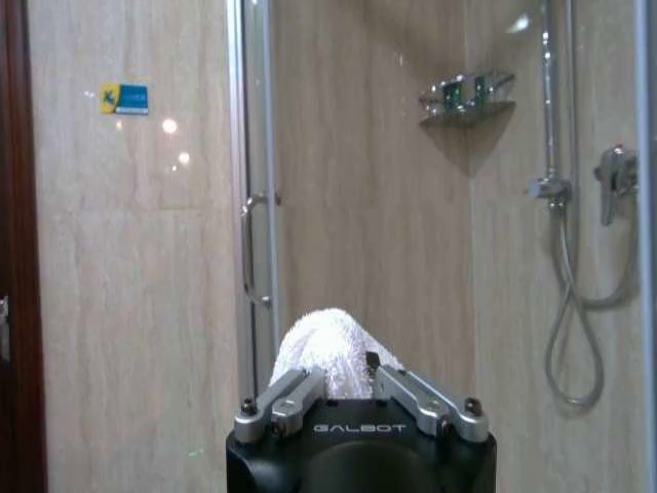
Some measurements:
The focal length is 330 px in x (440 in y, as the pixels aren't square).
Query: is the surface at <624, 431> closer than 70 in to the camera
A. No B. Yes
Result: B. Yes
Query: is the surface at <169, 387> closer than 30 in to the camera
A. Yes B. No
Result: B. No
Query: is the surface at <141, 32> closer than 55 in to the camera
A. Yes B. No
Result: A. Yes
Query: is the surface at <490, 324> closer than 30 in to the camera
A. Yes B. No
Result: B. No
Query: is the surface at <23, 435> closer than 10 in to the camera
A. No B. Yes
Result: A. No
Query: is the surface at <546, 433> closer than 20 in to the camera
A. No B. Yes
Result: A. No
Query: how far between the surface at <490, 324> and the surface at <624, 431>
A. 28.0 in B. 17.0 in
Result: B. 17.0 in
